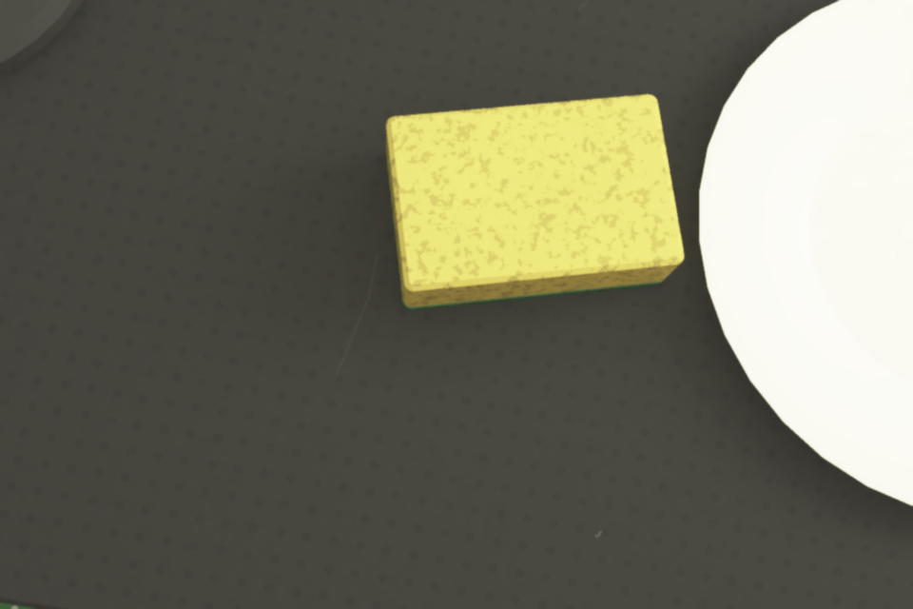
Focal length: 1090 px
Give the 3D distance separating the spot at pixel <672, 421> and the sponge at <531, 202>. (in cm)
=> 10.9
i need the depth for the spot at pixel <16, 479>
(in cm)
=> 42.6
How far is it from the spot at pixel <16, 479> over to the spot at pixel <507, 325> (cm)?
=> 20.4
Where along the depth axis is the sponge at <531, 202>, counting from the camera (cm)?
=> 42.7
